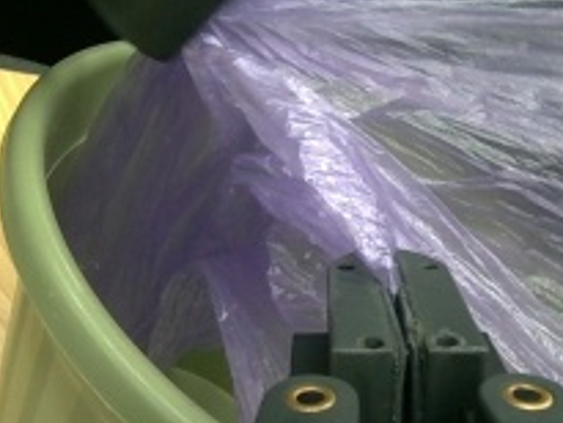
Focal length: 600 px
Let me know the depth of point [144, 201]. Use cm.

I'd say 19.3 cm.

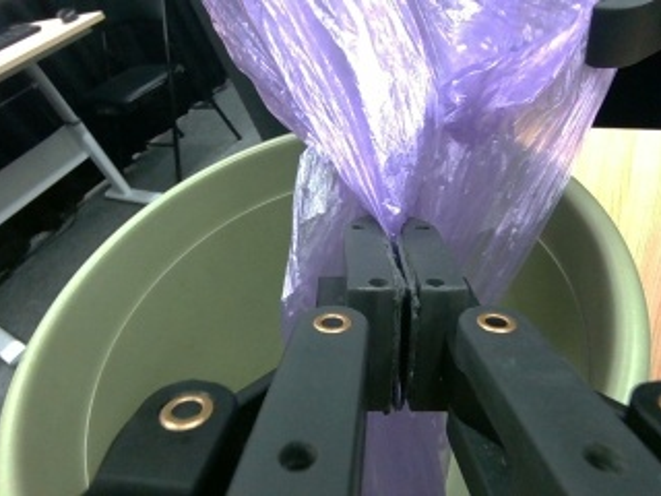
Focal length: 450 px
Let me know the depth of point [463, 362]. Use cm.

I'd say 7.2 cm.

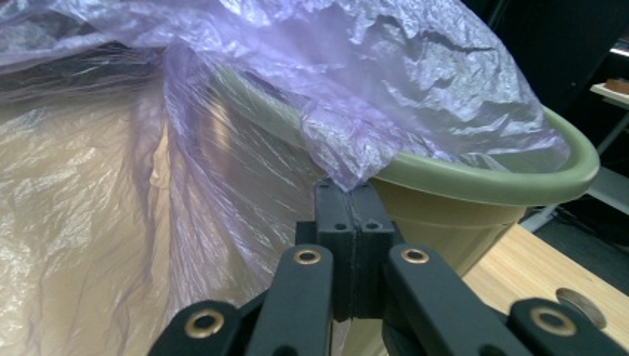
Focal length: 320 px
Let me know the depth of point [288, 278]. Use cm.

I'd say 6.2 cm.

